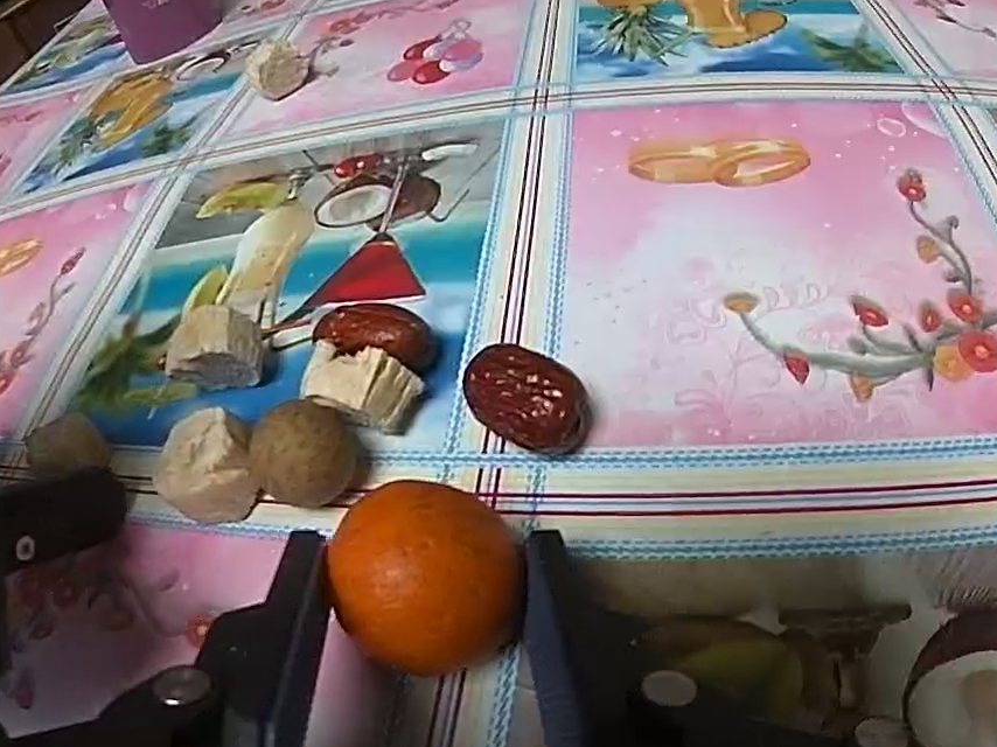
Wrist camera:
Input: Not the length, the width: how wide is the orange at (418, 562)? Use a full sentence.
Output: The estimated width of the orange at (418, 562) is 30 mm.
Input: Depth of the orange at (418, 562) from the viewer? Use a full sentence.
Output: The orange at (418, 562) appears at a camera distance of 104 mm.
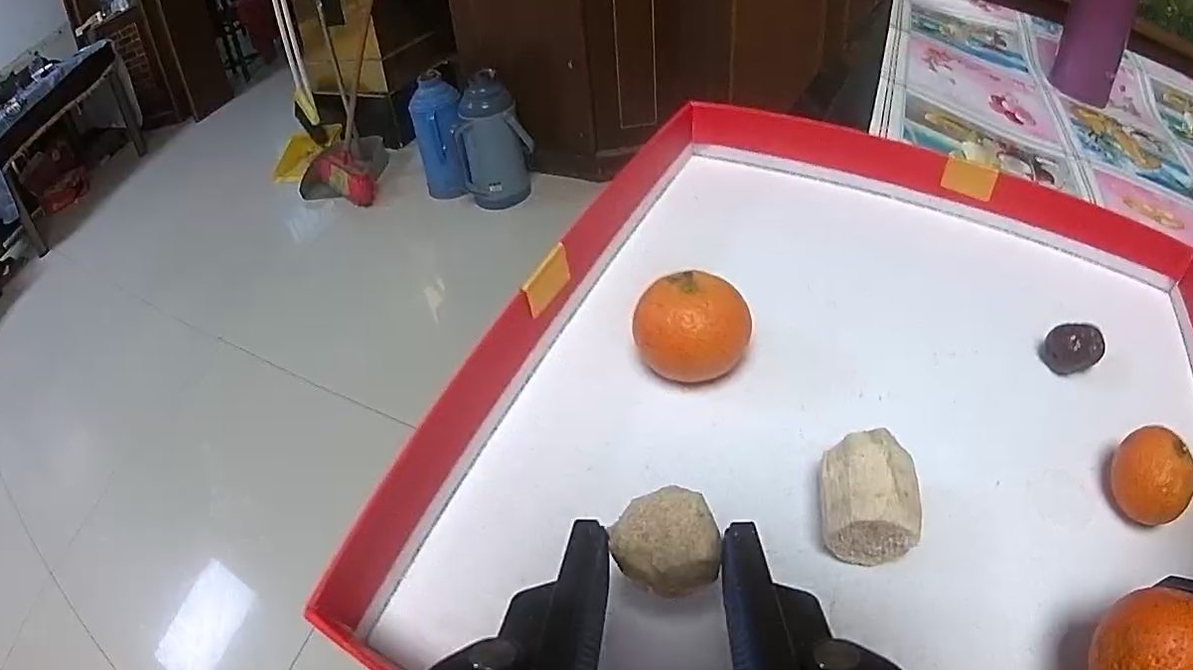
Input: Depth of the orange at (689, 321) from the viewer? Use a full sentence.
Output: The orange at (689, 321) appears at a camera distance of 171 mm.
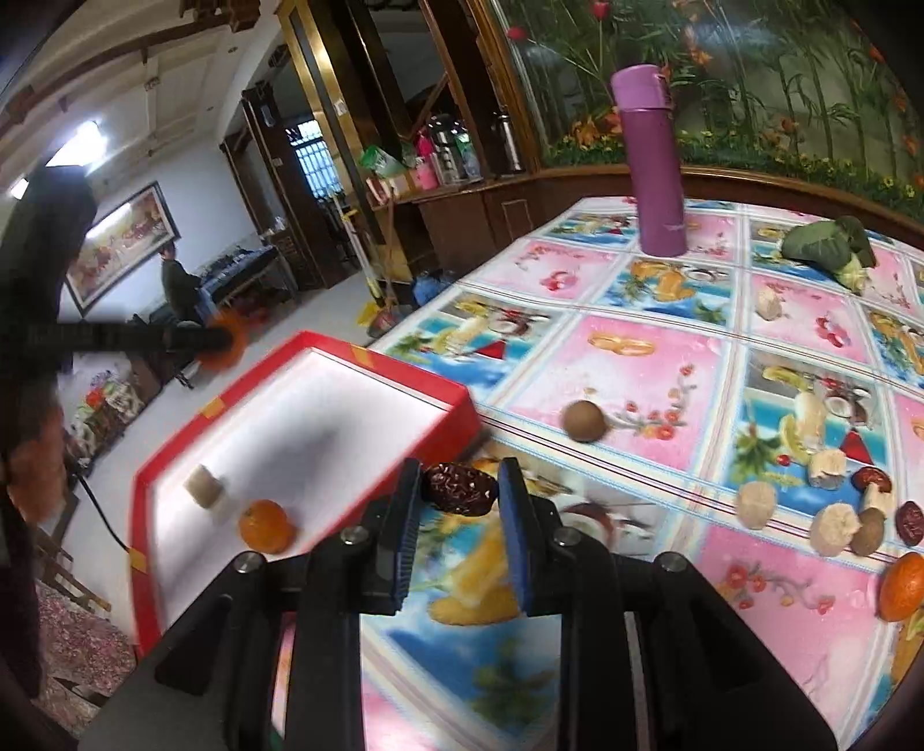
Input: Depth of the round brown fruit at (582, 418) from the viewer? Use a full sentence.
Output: The round brown fruit at (582, 418) appears at a camera distance of 184 mm.
